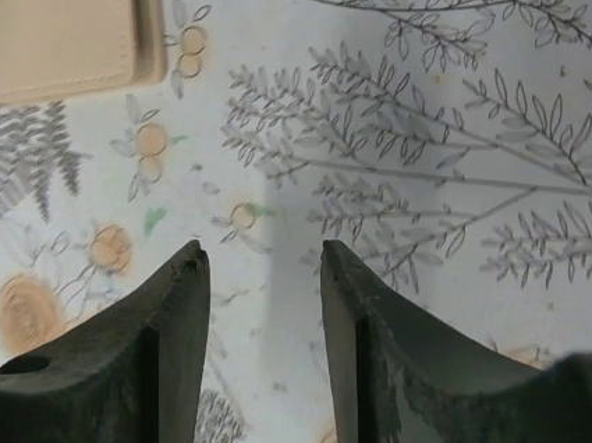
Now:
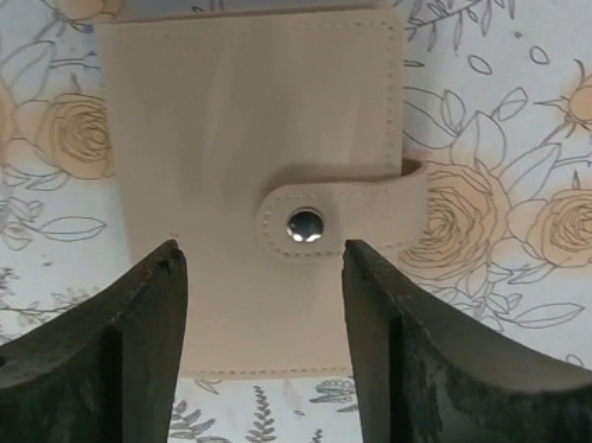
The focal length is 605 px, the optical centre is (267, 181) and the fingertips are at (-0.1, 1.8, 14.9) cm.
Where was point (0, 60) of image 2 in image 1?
[59, 289]
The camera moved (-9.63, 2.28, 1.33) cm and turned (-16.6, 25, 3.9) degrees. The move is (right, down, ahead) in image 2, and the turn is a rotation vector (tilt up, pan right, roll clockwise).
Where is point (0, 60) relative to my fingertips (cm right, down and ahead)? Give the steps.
Match in image 1: (59, 289)
Lens distortion: small
Corrected for the turn = (59, 289) rotated by (16.6, -25, -3.9) degrees = (-306, 144)
Shift in x = -306 - 0 = -306 px
Pixels from centre = -306 - 267 = -573 px
Depth = (focal length × move right - pixels from centre × move ahead) / shift = (605 × (-9.63) - (-573) × 1.33) / (-306) = (-5826.15 - (-762.09)) / (-306) = -5064.06 / (-306) = 16.5 cm
Right of the camera = (x - centre x) × depth / focal length = (0 - 267) × 16.5 / 605 = -7.3 cm
Down from the camera = (y - centre y) × depth / focal length = (60 - 181) × 16.5 / 605 = -3.3 cm
From the fingertips = (right, down, depth) - fingertips = (-7.3, -3.3, 16.5) - (-0.1, 1.8, 14.9) = (-7.2, -5.1, 1.6) cm
Is that point where the fingertips would close? no
